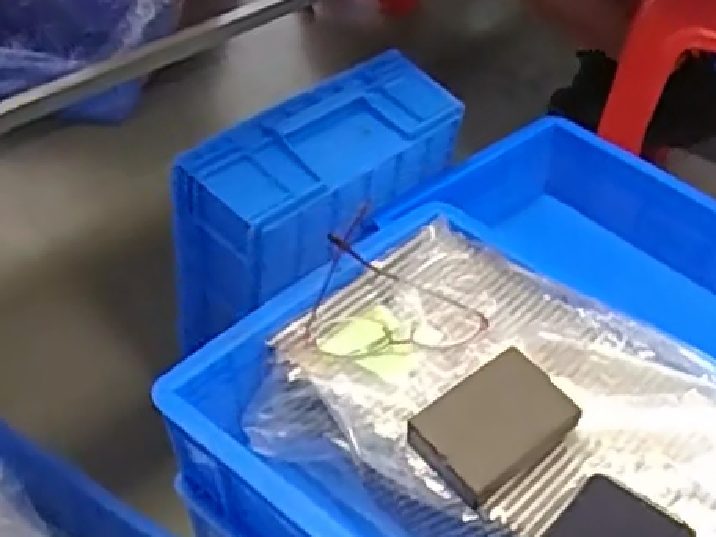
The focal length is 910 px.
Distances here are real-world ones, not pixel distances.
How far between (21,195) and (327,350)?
32.92 inches

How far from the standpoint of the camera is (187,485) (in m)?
0.71

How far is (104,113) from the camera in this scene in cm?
151.2

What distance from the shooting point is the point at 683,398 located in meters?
0.62

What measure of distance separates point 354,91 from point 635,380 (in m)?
0.43

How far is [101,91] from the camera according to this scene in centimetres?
147.0

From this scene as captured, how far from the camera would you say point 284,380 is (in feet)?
2.17

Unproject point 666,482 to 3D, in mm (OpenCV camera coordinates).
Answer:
(205, 143, 585)

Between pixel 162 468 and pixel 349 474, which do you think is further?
pixel 162 468

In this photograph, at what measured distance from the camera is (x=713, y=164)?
1.28 meters

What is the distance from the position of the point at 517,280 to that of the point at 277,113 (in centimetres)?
30.5

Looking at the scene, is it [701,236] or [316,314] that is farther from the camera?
[701,236]

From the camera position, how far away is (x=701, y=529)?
55.5cm

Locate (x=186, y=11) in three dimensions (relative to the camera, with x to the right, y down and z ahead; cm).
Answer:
(-31.1, -46.9, 171.5)

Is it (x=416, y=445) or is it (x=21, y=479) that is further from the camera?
(x=21, y=479)

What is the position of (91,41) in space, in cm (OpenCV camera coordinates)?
(-48.4, -41.5, 173.7)

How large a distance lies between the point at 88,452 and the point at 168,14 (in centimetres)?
85.0

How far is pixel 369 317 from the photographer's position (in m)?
0.68

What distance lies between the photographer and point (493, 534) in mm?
609

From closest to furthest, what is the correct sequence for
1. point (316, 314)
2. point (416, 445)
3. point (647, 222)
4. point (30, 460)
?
point (416, 445) → point (316, 314) → point (30, 460) → point (647, 222)

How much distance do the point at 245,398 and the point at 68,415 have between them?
2.219 feet

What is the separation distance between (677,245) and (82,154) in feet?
2.94

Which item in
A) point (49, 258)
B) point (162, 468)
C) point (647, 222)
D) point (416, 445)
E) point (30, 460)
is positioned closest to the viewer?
point (416, 445)
